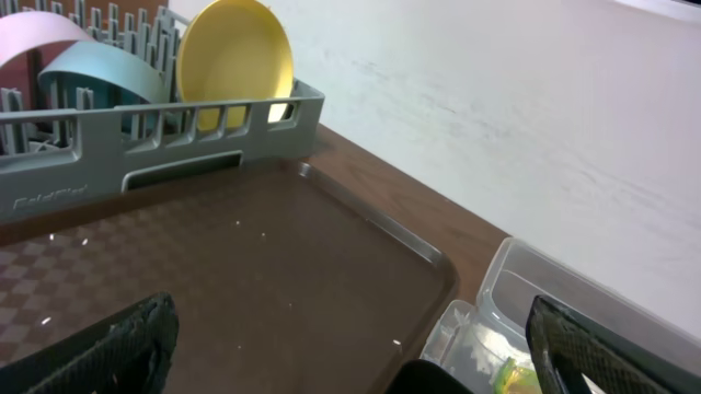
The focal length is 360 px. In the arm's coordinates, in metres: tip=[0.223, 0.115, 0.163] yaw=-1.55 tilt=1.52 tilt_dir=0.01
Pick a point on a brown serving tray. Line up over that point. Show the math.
Brown serving tray: at (312, 290)
Going straight down, the gripper lands: below the image
Error right in the image ≈ 0.013 m
Error up in the image ≈ 0.189 m
Image right, in the arm's axes = (cos(yaw), sin(yaw)) = (cos(-1.55), sin(-1.55)) = (0.021, -1.000)
Image up, in the arm's axes = (-sin(yaw), cos(yaw)) = (1.000, 0.021)
Move = error right × image right + error up × image up = 0.013 × (0.021, -1.000) + 0.189 × (1.000, 0.021) = (0.189, -0.009) m
New position = tip + move = (0.223, 0.115) + (0.189, -0.009) = (0.412, 0.106) m
Distance to move = √(0.189² + (-0.009)²) = 0.189 m
Lined up before moving (within 0.02 m)? 0.189 ≥ 0.02, so no
